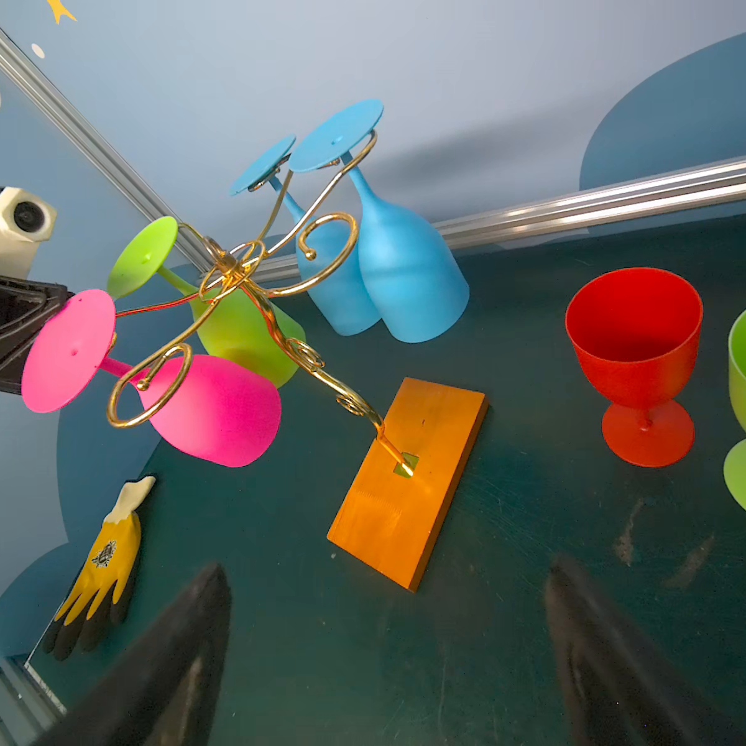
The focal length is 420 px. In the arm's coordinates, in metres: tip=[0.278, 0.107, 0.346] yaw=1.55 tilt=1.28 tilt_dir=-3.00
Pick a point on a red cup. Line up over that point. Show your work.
Red cup: at (634, 314)
Going straight down, the gripper lands at: (593, 735)
Gap right in the image ≈ 0.126 m
Gap up in the image ≈ 0.230 m
Image right, in the arm's axes = (cos(yaw), sin(yaw)) = (cos(1.55), sin(1.55)) = (0.021, 1.000)
Image up, in the arm's axes = (-sin(yaw), cos(yaw)) = (-1.000, 0.021)
Move = gap right × image right + gap up × image up = 0.126 × (0.021, 1.000) + 0.230 × (-1.000, 0.021) = (-0.227, 0.131) m
Target = tip + move = (0.278, 0.107) + (-0.227, 0.131) = (0.051, 0.238) m
Distance to move = √((-0.227)² + 0.131²) = 0.262 m
Lined up before moving (within 0.02 m)? 0.262 ≥ 0.02, so no
